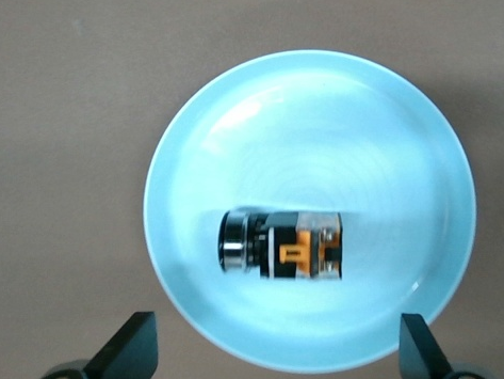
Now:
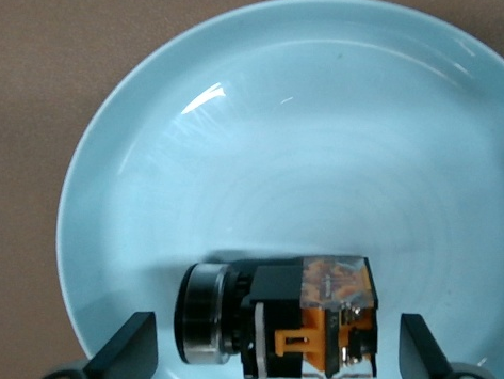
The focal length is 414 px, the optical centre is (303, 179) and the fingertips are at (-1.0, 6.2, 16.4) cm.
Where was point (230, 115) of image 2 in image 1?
[257, 120]
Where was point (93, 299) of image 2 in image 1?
[162, 232]
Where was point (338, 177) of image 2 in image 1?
[322, 161]
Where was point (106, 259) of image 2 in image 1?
[171, 208]
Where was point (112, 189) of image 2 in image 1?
[179, 164]
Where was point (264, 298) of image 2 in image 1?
[274, 225]
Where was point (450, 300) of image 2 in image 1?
[394, 245]
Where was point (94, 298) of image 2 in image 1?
[163, 232]
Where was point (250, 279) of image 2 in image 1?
[265, 219]
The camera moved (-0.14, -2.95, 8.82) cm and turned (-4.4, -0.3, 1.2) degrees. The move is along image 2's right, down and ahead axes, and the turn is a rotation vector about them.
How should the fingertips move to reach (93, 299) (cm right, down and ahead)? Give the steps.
Same point in image 1: (162, 232)
Lens distortion: small
Without the rotation = (162, 232) rotated by (4.4, 0.3, -1.2) degrees = (166, 203)
Parallax in y = 203 - 299 = -96 px
Pixels from centre = 203 - 179 = 24 px
Depth = (focal length × move down - pixels from centre × move ahead) / parallax = (414 × (-2.95) - 24 × 8.82) / (-96) = (-1221.3 - 211.68) / (-96) = -1432.98 / (-96) = 14.9 cm
Right of the camera = (x - centre x) × depth / focal length = (93 - 303) × 14.9 / 414 = -7.6 cm
Down from the camera = (y - centre y) × depth / focal length = (299 - 179) × 14.9 / 414 = 4.3 cm
From the fingertips = (right, down, depth) - fingertips = (-7.6, 4.3, 14.9) - (-1.0, 6.2, 16.4) = (-6.6, -1.9, -1.5) cm
Between the fingers? no
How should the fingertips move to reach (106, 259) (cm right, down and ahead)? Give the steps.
Same point in image 1: (171, 208)
Lens distortion: small
Without the rotation = (171, 208) rotated by (4.4, 0.3, -1.2) degrees = (174, 179)
Parallax in y = 179 - 259 = -80 px
Pixels from centre = 179 - 179 = 0 px
Depth = (focal length × move down - pixels from centre × move ahead) / parallax = (414 × (-2.95) - 0 × 8.82) / (-80) = (-1221.3 - 0) / (-80) = -1221.3 / (-80) = 15.3 cm
Right of the camera = (x - centre x) × depth / focal length = (106 - 303) × 15.3 / 414 = -7.3 cm
Down from the camera = (y - centre y) × depth / focal length = (259 - 179) × 15.3 / 414 = 3.0 cm
From the fingertips = (right, down, depth) - fingertips = (-7.3, 3.0, 15.3) - (-1.0, 6.2, 16.4) = (-6.3, -3.2, -1.1) cm
Between the fingers? no
